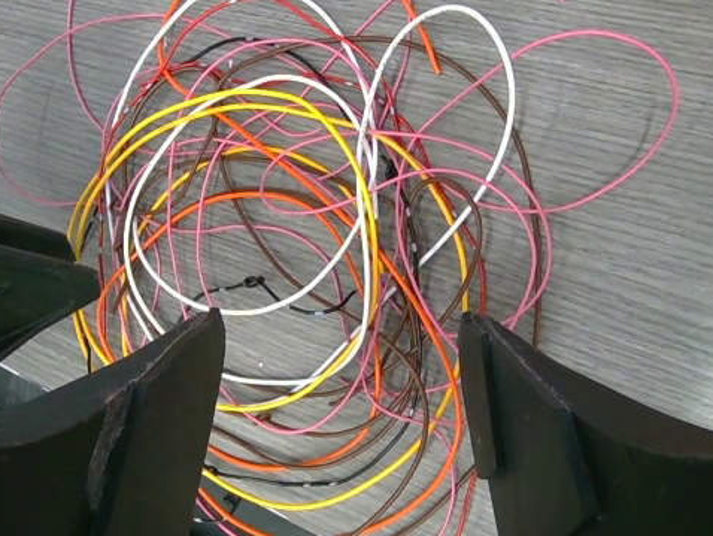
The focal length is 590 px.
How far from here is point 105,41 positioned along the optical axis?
0.851 feet

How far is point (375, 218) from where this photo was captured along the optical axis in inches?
7.84

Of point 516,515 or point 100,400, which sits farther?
point 516,515

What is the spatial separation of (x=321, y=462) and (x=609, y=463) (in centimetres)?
17.7

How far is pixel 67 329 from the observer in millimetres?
276

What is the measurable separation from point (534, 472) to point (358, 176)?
11.9 cm

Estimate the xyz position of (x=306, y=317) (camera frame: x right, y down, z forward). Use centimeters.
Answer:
(-2.0, 1.9, 23.1)

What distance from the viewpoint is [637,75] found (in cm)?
18.7

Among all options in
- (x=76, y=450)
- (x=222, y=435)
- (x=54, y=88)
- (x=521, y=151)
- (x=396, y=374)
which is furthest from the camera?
(x=54, y=88)

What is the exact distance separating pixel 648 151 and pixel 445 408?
111mm

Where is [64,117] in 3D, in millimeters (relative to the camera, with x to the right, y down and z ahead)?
(-136, -70, 270)

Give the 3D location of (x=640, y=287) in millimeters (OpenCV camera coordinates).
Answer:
(93, 6, 190)

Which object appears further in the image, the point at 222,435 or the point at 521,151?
the point at 222,435

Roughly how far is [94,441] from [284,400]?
0.15 m

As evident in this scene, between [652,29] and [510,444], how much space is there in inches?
5.80

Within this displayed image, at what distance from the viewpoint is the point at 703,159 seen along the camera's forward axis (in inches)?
7.16

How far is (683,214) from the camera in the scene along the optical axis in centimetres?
18.5

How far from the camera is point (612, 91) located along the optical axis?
0.19 metres

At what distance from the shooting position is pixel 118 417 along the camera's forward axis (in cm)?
8.5

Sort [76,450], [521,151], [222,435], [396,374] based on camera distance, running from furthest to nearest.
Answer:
[222,435]
[396,374]
[521,151]
[76,450]

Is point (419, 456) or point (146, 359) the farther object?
point (419, 456)

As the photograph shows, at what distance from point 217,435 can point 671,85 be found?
21.5 cm

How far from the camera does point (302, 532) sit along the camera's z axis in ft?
0.79
